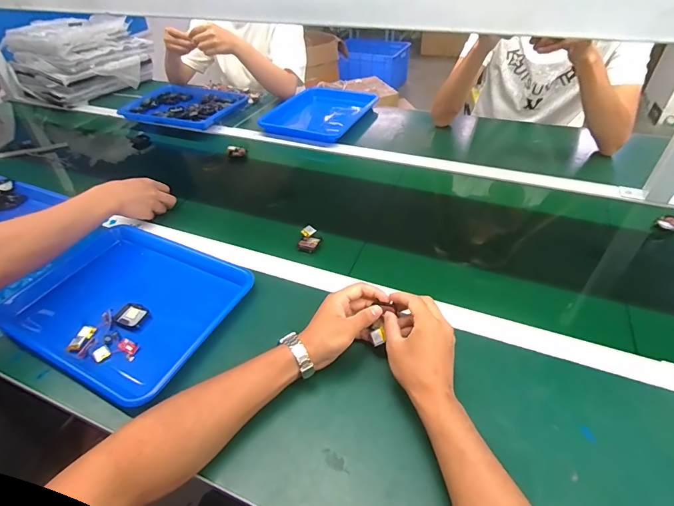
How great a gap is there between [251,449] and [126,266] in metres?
0.399

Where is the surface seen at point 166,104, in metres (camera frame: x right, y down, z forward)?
(-0.515, -0.447, 1.138)

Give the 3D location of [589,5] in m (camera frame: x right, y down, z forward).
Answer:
(0.208, -0.205, 0.319)

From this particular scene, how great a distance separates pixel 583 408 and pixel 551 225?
2.045 ft

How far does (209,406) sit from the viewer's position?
41.1 cm

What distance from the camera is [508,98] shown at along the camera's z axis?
3.332 ft

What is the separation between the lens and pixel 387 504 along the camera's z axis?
0.388 m

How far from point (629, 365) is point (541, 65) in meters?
0.755

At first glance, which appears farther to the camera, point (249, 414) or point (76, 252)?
point (76, 252)

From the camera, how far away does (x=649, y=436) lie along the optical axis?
418 millimetres

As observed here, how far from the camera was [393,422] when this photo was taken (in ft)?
1.469

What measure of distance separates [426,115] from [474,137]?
15.1 centimetres

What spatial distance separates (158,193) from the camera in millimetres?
719

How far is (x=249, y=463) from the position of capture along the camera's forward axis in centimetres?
41.4

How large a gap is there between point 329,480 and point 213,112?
0.950 meters

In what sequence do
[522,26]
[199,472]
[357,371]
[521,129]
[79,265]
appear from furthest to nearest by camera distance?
[521,129] > [79,265] > [357,371] > [199,472] > [522,26]

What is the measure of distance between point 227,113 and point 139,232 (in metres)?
0.519

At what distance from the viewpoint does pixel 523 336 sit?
529 millimetres

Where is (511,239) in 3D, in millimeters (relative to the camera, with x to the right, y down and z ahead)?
(464, -37, 1026)

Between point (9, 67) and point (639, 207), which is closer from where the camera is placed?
point (639, 207)

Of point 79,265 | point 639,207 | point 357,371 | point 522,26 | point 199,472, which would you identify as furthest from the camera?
point 639,207

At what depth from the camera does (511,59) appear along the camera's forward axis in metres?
0.955

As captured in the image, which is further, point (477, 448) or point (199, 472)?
point (199, 472)
